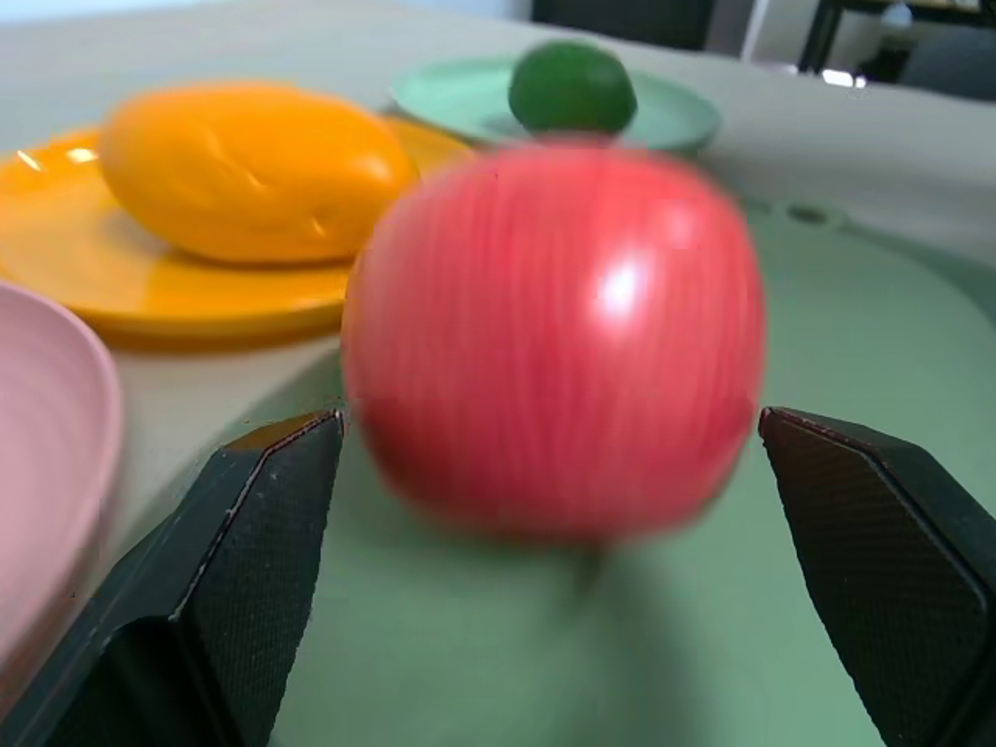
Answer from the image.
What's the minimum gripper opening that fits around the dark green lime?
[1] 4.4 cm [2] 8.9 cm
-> 1
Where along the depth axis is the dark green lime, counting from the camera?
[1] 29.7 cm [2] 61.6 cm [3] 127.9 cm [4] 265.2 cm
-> 1
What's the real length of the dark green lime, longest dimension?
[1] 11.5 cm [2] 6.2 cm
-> 2
